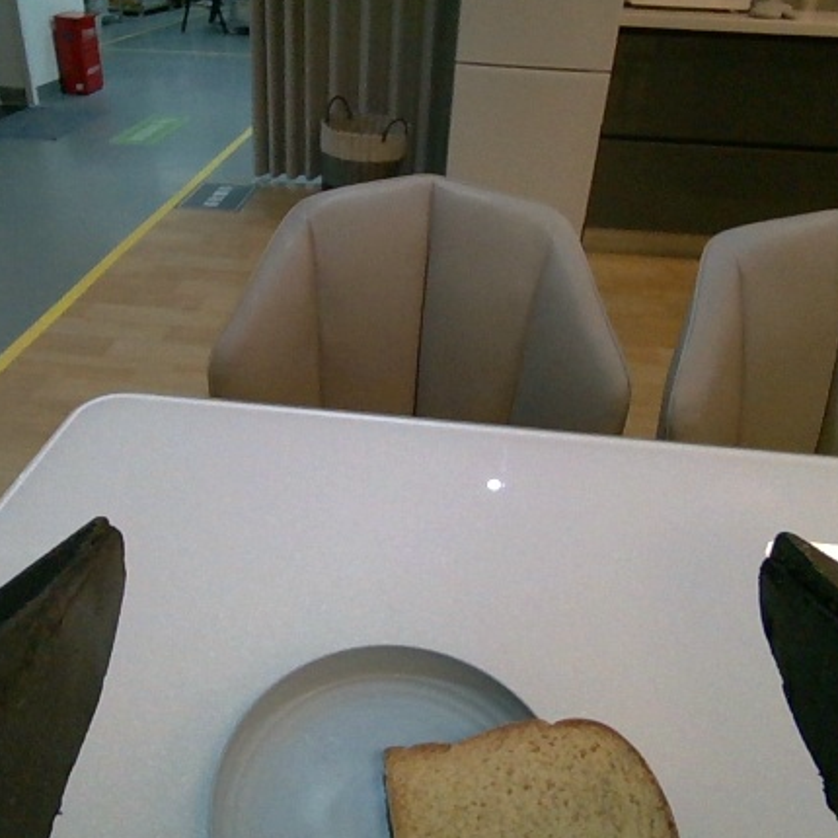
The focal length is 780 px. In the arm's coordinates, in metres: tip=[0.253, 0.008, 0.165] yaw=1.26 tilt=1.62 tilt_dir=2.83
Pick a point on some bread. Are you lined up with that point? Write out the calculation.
Bread: at (538, 782)
Spot straight below the gripper: below the image
Offset right in the image ≈ 0.092 m
Offset up in the image ≈ 0.189 m
Image right, in the arm's axes = (cos(yaw), sin(yaw)) = (cos(1.26), sin(1.26)) = (0.306, 0.952)
Image up, in the arm's axes = (-sin(yaw), cos(yaw)) = (-0.952, 0.306)
Move = offset right × image right + offset up × image up = 0.092 × (0.306, 0.952) + 0.189 × (-0.952, 0.306) = (-0.152, 0.145) m
Goal = tip + move = (0.253, 0.008) + (-0.152, 0.145) = (0.101, 0.153) m
Length of the move = √((-0.152)² + 0.145²) = 0.210 m
Lined up (within 0.02 m)? 0.210 ≥ 0.02, so no
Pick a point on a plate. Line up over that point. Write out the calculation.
Plate: at (301, 759)
Spot straight below the gripper: below the image
Offset right in the image ≈ -0.037 m
Offset up in the image ≈ 0.227 m
Image right, in the arm's axes = (cos(yaw), sin(yaw)) = (cos(1.26), sin(1.26)) = (0.306, 0.952)
Image up, in the arm's axes = (-sin(yaw), cos(yaw)) = (-0.952, 0.306)
Move = offset right × image right + offset up × image up = -0.037 × (0.306, 0.952) + 0.227 × (-0.952, 0.306) = (-0.227, 0.034) m
Goal = tip + move = (0.253, 0.008) + (-0.227, 0.034) = (0.026, 0.042) m
Length of the move = √((-0.227)² + 0.034²) = 0.230 m
Lined up to begin with (within 0.02 m)? 0.230 ≥ 0.02, so no
